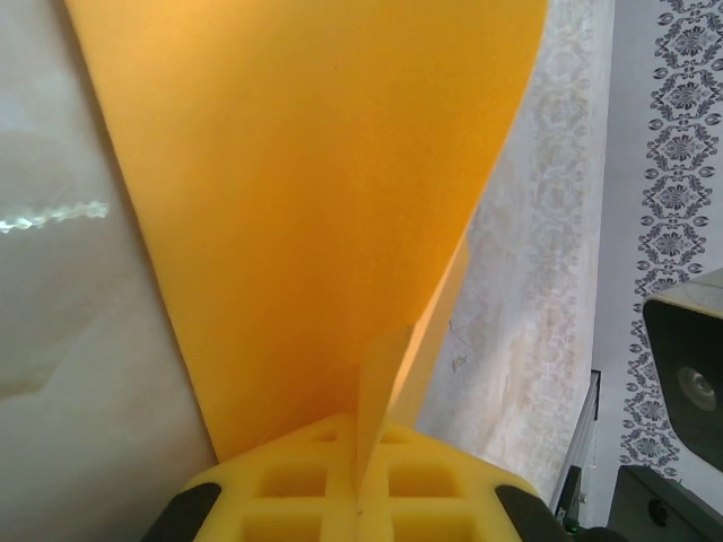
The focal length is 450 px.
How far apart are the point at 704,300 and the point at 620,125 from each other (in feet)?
1.917

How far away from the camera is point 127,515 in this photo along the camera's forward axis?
0.209 ft

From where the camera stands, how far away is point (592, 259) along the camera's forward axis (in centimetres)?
48.0

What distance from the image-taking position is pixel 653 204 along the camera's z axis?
1.873 ft

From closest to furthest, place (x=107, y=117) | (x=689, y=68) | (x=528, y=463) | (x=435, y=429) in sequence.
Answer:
(x=107, y=117) → (x=435, y=429) → (x=528, y=463) → (x=689, y=68)

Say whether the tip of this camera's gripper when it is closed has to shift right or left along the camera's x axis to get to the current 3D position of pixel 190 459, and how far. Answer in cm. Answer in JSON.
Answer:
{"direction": "left", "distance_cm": 2.8}

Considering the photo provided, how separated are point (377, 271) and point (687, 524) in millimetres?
91

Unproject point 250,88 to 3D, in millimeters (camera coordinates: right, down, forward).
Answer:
(-16, -29, 68)

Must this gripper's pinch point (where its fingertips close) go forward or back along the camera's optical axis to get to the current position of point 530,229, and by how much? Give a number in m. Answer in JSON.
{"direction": "forward", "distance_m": 0.146}

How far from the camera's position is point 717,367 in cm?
8.1

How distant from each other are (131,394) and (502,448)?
0.699 ft

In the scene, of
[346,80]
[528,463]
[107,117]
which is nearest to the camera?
[107,117]

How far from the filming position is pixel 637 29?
0.532 m

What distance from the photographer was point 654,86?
54.1cm

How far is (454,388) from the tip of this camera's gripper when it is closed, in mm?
82

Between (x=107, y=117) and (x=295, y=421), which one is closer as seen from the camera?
(x=107, y=117)

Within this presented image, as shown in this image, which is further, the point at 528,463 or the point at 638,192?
the point at 638,192

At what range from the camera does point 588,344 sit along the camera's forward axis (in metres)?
0.506

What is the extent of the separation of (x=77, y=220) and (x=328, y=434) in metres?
0.053

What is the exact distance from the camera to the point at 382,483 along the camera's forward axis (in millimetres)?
64

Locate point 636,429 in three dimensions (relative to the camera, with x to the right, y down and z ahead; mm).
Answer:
(418, 229, 650)

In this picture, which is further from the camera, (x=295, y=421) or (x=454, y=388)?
(x=454, y=388)

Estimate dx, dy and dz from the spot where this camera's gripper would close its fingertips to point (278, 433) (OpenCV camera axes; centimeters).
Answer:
(-1.5, -0.4, -1.0)

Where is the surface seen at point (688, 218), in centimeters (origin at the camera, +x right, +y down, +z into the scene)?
(42.6, -7.2, 56.0)

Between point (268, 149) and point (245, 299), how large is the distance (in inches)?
0.98

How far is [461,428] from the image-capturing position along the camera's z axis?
6.94 inches

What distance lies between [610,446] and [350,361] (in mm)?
745
